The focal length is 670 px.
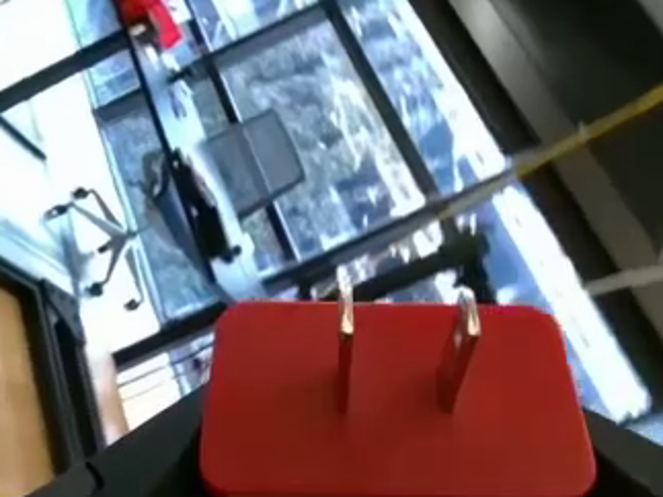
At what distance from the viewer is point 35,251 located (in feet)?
8.729

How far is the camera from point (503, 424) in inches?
3.12

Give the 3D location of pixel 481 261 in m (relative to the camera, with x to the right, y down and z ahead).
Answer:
(0.254, 0.024, 1.145)

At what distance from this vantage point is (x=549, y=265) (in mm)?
3383

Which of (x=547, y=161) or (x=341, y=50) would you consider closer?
(x=547, y=161)

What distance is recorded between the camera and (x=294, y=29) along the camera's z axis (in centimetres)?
417.1

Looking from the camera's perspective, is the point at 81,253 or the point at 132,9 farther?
the point at 81,253

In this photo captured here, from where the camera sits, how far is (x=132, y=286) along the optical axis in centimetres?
343.6

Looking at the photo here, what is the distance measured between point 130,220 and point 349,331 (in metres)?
3.631

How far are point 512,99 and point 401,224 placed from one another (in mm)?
903

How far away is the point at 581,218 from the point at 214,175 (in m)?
1.923

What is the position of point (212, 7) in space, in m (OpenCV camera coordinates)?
(-0.765, -1.533, 4.325)

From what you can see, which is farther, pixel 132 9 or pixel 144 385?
pixel 144 385

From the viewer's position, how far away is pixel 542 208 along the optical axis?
3.466m

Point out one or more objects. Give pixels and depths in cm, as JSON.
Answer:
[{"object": "red plug block", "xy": [391, 444], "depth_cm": 7.7}]

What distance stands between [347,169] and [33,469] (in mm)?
3339

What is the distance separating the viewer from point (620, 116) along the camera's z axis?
3.399 m

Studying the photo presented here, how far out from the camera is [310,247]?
369.3 cm
